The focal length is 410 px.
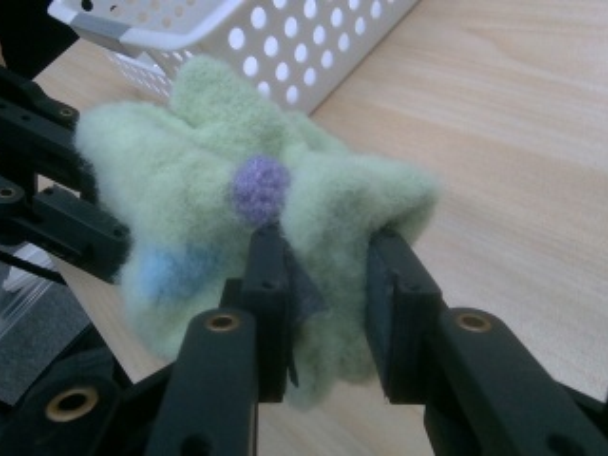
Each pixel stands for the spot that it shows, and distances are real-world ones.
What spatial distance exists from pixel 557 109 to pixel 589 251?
72mm

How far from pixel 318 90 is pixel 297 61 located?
0.025 metres

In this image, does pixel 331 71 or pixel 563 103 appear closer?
pixel 563 103

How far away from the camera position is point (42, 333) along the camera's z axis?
1.185m

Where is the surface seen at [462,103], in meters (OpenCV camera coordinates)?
(0.079, -0.062, 0.209)

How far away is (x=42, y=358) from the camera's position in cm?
113.6

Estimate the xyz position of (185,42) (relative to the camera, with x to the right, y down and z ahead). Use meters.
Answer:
(-0.051, -0.079, 0.174)

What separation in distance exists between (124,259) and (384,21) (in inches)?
8.41

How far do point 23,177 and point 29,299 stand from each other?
1.385 m

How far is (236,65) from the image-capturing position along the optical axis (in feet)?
0.627

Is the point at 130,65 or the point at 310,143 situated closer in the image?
the point at 310,143

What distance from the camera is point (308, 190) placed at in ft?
0.290

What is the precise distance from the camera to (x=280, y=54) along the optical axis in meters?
0.207

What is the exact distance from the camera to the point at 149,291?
0.332 ft

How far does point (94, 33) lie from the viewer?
0.760 ft

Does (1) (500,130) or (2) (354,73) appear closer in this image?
(1) (500,130)

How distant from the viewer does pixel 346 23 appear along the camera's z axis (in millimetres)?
231

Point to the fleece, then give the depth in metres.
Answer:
(206, 190), 0.091 metres
